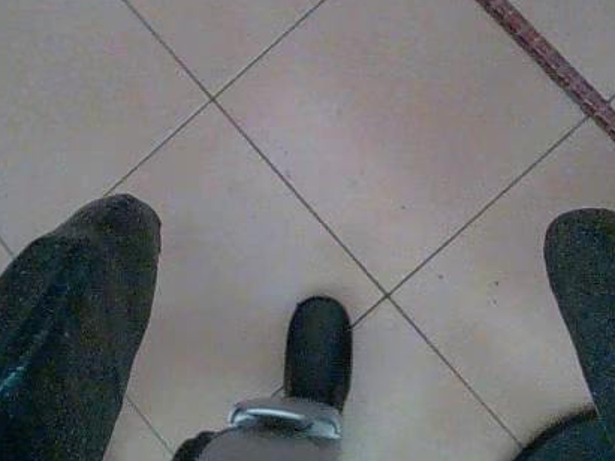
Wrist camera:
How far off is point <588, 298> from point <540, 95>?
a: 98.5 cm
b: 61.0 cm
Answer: b
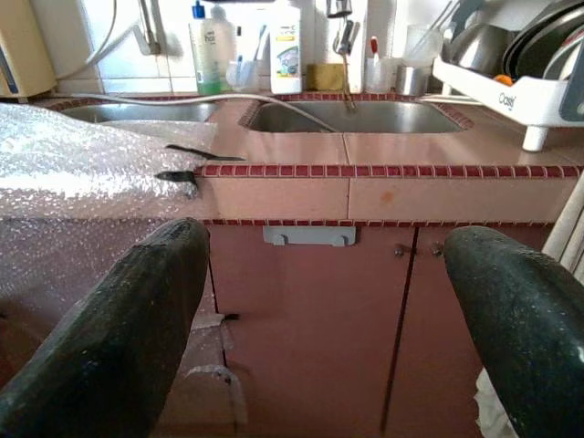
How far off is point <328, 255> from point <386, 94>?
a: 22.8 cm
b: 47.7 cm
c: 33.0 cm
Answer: b
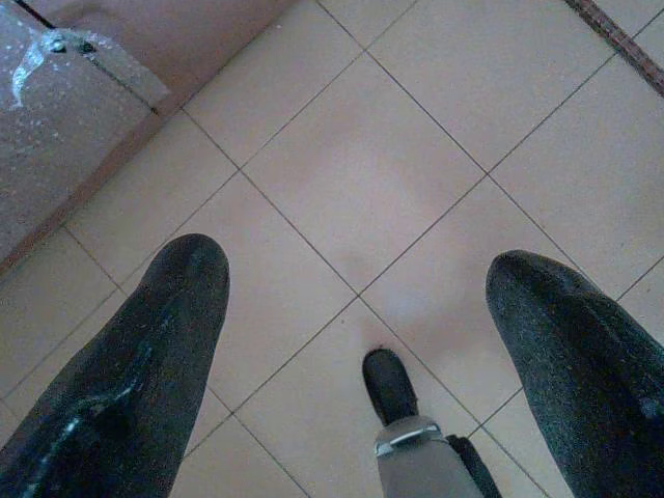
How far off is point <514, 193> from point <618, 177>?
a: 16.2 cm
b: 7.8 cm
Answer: a
